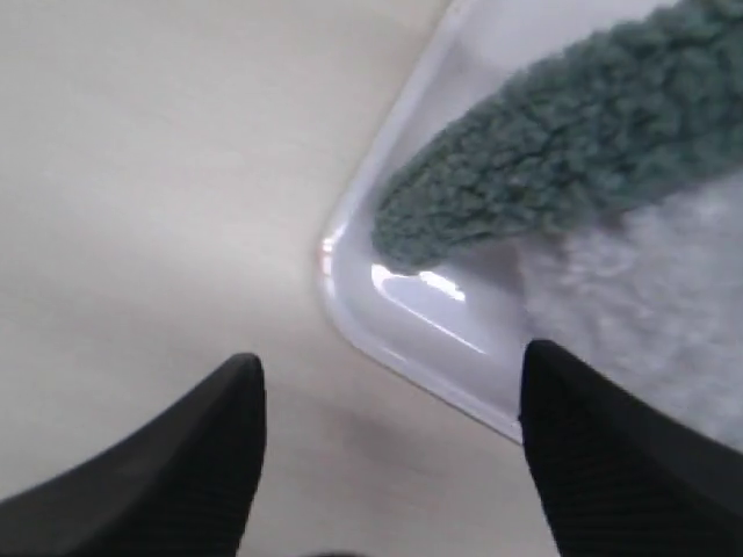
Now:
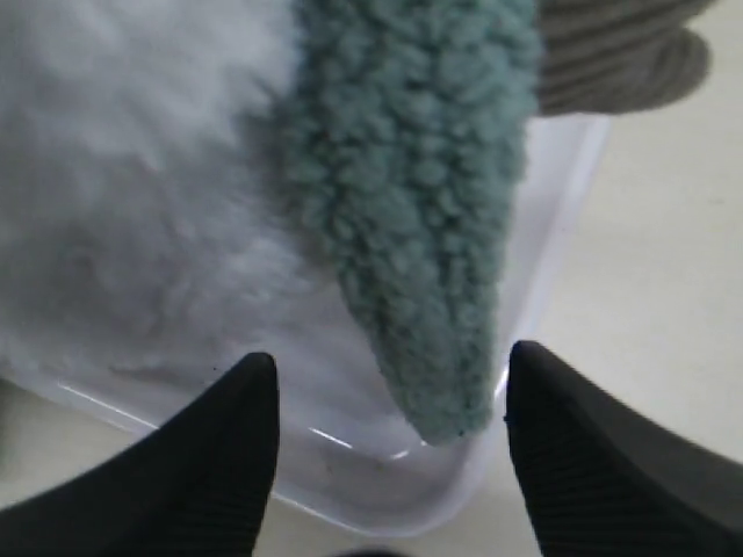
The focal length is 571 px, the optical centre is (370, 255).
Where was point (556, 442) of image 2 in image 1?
on the gripper
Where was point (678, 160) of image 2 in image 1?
out of view
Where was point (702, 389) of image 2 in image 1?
out of view
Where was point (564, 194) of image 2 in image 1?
out of view
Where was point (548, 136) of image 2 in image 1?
out of view
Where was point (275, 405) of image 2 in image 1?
on the gripper
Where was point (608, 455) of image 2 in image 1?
on the gripper
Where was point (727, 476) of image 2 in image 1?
on the gripper
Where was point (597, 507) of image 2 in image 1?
on the gripper
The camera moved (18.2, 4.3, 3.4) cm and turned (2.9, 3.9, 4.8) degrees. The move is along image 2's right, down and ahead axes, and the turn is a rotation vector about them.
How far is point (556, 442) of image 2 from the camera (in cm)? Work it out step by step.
Match in image 1: it moves with the camera, so can't triangulate
Depth by eye ≈ 9.2 cm
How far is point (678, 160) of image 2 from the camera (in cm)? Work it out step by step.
Match in image 1: out of view, so can't triangulate
Depth by eye ≈ 20.9 cm
